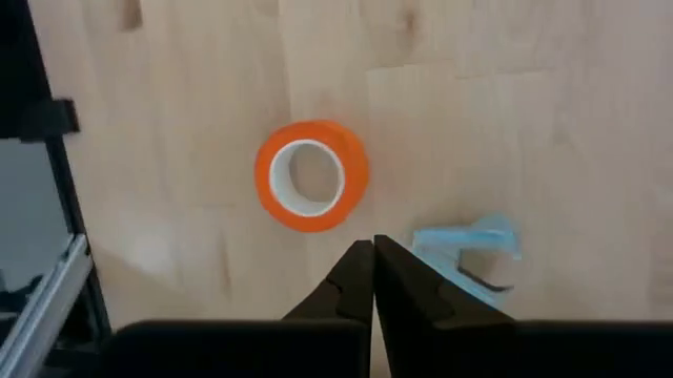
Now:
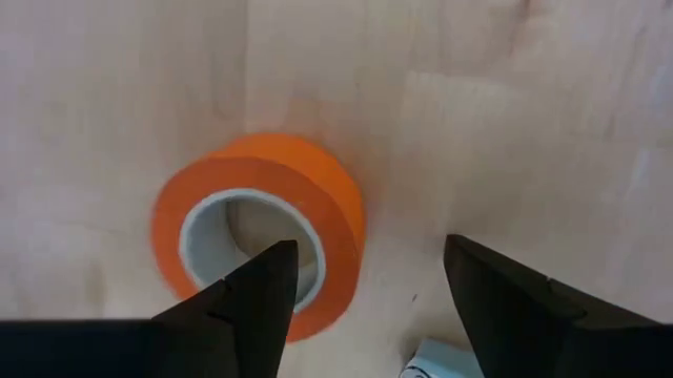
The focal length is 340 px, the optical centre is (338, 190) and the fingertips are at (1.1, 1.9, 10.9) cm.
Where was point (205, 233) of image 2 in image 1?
[281, 177]
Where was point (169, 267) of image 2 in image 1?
[265, 195]
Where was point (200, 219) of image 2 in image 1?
[278, 162]
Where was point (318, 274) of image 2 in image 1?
[339, 185]
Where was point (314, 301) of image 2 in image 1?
[339, 200]
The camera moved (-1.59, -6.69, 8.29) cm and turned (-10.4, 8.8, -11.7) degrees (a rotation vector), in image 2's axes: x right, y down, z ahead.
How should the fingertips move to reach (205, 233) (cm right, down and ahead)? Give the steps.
In image 1: (281, 177)
Lens distortion: small
With the camera's turn undone = (281, 177) rotated by (10.4, -8.8, 11.7) degrees = (234, 95)
Parallax in y = 95 − 233 = -138 px
Pixels from centre = 95 − 190 = -95 px
Depth = (focal length × move down − pixels from centre × move ahead) / parallax = (340 × (-6.69) − (-95) × 8.29) / (-138) = (-2274.6 − (-787.55)) / (-138) = -1487.05 / (-138) = 10.8 cm
Right of the camera = (x − centre x) × depth / focal length = (205 − 338) × 10.8 / 340 = -4.2 cm
Down from the camera = (y − centre y) × depth / focal length = (233 − 190) × 10.8 / 340 = 1.4 cm
Offset = (right, down, depth) − fingertips = (-4.2, 1.4, 10.8) − (1.1, 1.9, 10.9) = (-5.3, -0.5, -0.1) cm
Between the fingers? no
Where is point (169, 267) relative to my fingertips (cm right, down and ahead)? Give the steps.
In image 1: (265, 195)
Lens distortion: small
With the camera's turn undone = (265, 195) rotated by (10.4, -8.8, 11.7) degrees = (213, 110)
Parallax in y = 110 − 267 = -157 px
Pixels from centre = 110 − 190 = -80 px
Depth = (focal length × move down − pixels from centre × move ahead) / parallax = (340 × (-6.69) − (-80) × 8.29) / (-157) = (-2274.6 − (-663.2)) / (-157) = -1611.4 / (-157) = 10.3 cm
Right of the camera = (x − centre x) × depth / focal length = (169 − 338) × 10.3 / 340 = -5.1 cm
Down from the camera = (y − centre y) × depth / focal length = (267 − 190) × 10.3 / 340 = 2.3 cm
Offset = (right, down, depth) − fingertips = (-5.1, 2.3, 10.3) − (1.1, 1.9, 10.9) = (-6.2, 0.4, -0.6) cm
Between the fingers? no
